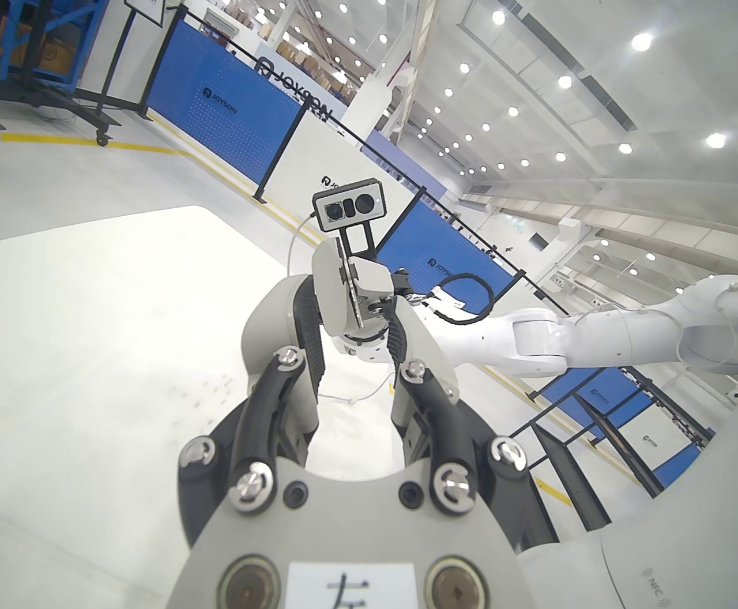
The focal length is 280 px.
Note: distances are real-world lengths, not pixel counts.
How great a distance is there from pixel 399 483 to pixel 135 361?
34.2 centimetres

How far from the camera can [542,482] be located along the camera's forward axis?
89.60 inches

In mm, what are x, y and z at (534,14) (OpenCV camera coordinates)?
(1962, -3249, 2736)

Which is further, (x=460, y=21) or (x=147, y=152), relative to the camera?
(x=460, y=21)

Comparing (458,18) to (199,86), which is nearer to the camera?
(199,86)

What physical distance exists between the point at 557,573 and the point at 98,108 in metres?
3.630

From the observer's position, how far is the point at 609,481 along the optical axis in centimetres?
336.6

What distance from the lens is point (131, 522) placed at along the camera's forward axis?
0.197m

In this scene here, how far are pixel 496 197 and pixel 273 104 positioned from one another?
530.8cm

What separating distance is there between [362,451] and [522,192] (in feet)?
23.173

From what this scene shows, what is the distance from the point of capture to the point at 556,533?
5.420 ft

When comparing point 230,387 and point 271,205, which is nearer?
point 230,387

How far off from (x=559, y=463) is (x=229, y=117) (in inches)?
159.17

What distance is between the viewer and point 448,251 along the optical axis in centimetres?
311.9

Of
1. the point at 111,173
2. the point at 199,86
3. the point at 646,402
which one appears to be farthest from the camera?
the point at 646,402

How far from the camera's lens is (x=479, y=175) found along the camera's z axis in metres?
6.425

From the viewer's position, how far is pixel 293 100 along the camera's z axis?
2649 mm

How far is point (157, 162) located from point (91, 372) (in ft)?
8.924

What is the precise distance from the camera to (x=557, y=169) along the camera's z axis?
4.988 meters

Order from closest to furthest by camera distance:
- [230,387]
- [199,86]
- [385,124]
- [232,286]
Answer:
1. [230,387]
2. [232,286]
3. [199,86]
4. [385,124]

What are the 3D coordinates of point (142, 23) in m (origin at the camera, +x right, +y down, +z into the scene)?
(-1.906, -2.468, 2.122)

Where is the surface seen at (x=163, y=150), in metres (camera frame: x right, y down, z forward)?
(-1.801, -1.425, 2.432)

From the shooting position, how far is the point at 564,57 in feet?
10.083
